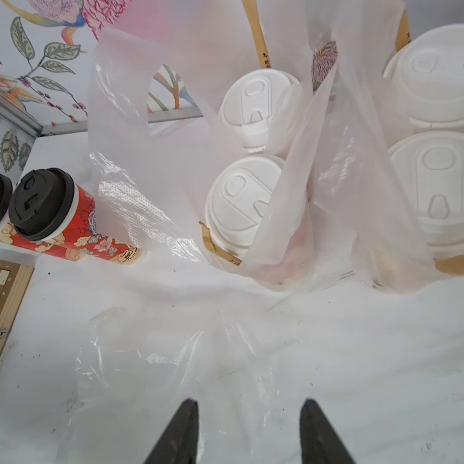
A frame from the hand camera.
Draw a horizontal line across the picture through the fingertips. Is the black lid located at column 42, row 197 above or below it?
above
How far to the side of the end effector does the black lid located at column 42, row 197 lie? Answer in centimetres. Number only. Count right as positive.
-23.9
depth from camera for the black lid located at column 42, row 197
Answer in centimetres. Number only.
33.9
